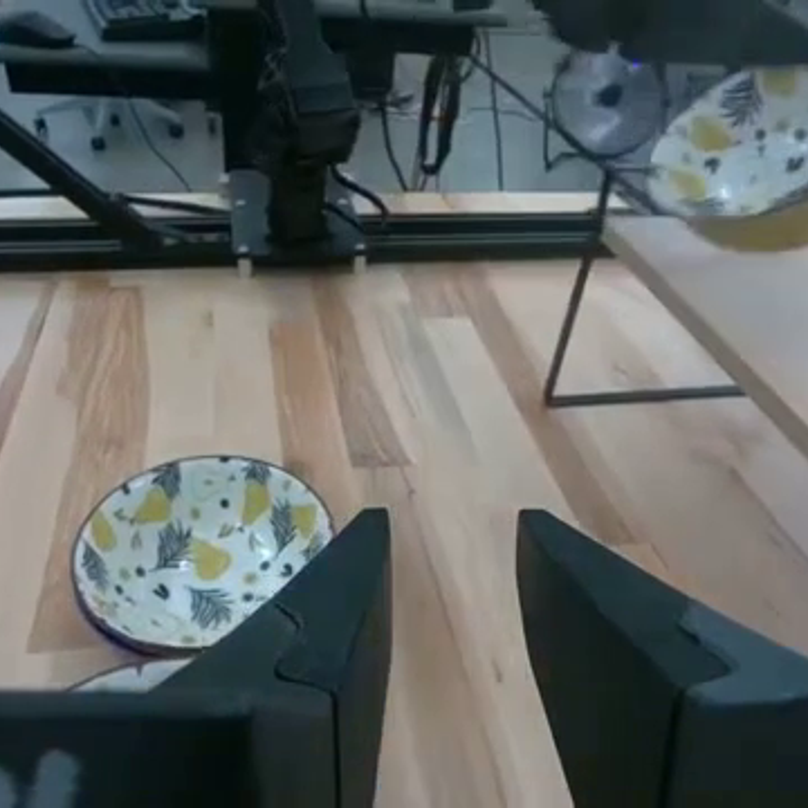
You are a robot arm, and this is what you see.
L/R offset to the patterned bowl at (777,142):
18 cm right
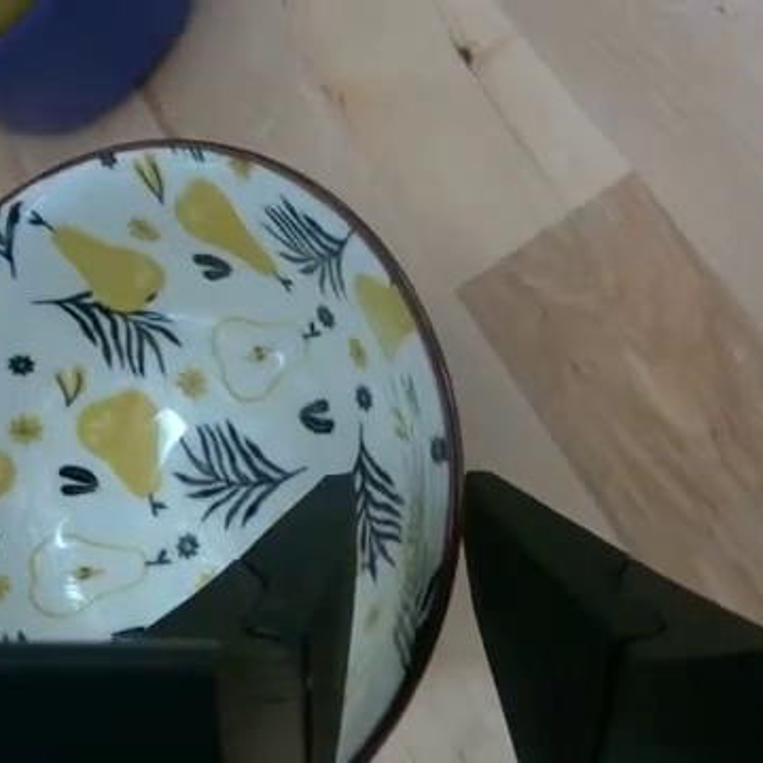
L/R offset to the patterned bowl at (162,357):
5 cm left
